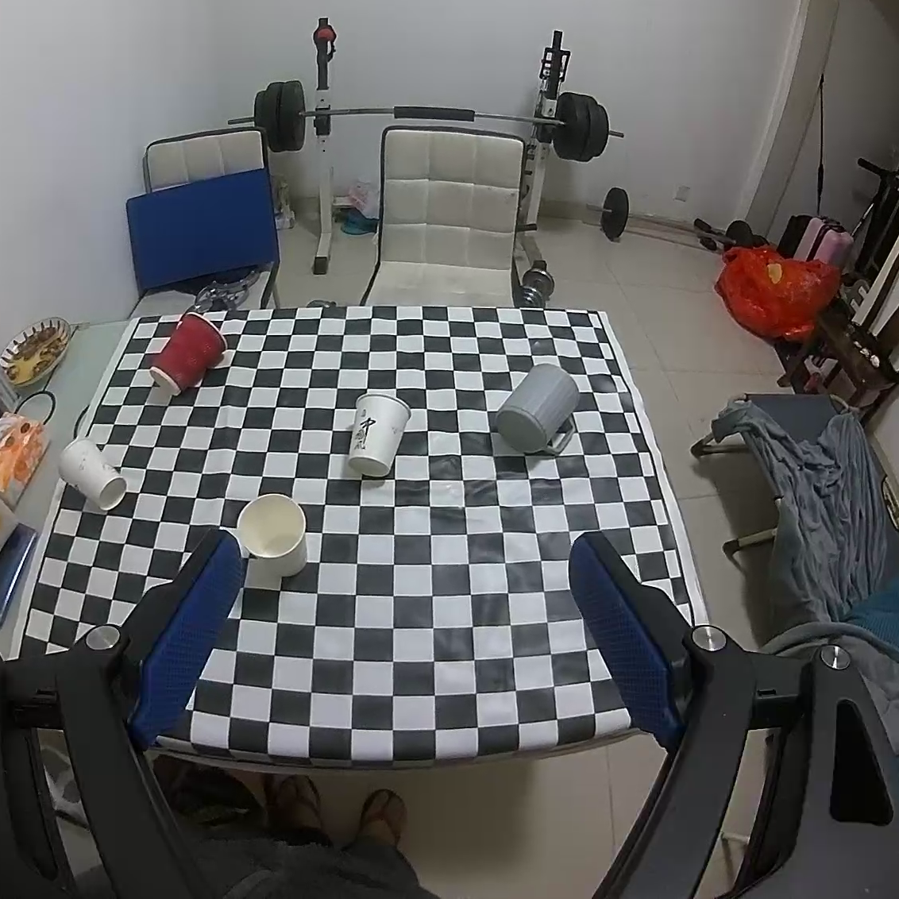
Which way, left or right in the image, would the white paper cup at <383, 416> be shoved if the red cup at <198, 345> were pushed straight into it?
[A] right
[B] left
[A]
To move the view from the white paper cup at <383, 416> over to the red cup at <198, 345>, should the frame pan left or right?
[A] right
[B] left
[B]
The printed white cup at <272, 520> would linger in the frame longest under a pan in which direction, left or right?
[A] left
[B] right
[A]
Where should a robot be, left or right of the printed white cup at <272, 520>, to push it away from the side edge of the picture it's nearest?
[A] left
[B] right
[A]
